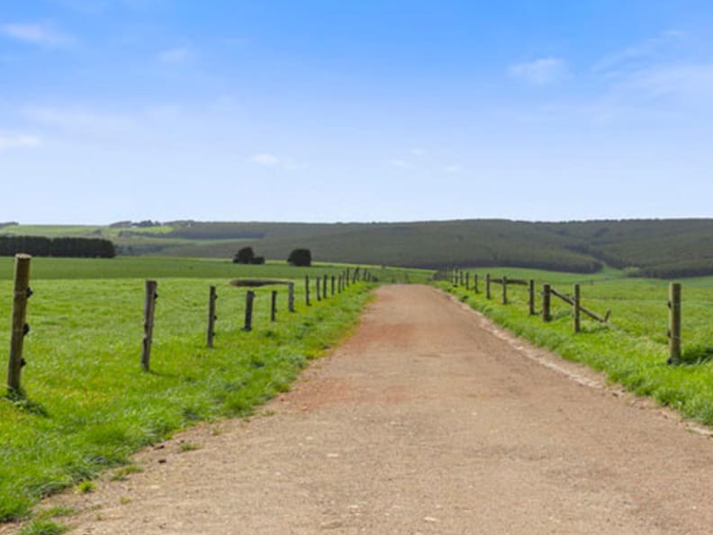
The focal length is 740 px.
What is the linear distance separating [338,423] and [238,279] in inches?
2733

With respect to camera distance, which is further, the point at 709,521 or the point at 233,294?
the point at 233,294

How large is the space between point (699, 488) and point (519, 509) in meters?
1.99

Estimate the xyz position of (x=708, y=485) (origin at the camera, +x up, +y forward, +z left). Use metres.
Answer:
(-2.10, 6.84, -3.38)

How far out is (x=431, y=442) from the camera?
8.85 meters

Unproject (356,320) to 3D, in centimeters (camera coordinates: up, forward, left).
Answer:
(-217, 3030, -4)

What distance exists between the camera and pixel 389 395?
12.5 metres

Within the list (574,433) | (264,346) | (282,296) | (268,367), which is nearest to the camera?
(574,433)

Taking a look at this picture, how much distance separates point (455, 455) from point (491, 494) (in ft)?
5.31

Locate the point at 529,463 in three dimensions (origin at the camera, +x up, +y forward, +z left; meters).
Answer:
(-2.09, 7.73, -1.85)

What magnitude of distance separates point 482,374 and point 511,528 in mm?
9543

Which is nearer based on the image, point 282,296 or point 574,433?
point 574,433

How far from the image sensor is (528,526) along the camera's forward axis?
5.61 m

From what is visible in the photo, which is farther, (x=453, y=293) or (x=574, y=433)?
(x=453, y=293)

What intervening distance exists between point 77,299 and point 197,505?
131 ft

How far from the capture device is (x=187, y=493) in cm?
691

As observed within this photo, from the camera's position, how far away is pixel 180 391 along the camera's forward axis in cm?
1245

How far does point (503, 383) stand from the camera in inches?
543

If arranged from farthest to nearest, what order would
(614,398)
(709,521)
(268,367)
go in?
(268,367), (614,398), (709,521)

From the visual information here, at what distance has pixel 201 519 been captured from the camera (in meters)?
6.03

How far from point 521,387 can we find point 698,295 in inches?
2706

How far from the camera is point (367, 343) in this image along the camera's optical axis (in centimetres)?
2140

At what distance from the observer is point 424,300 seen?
4426 cm
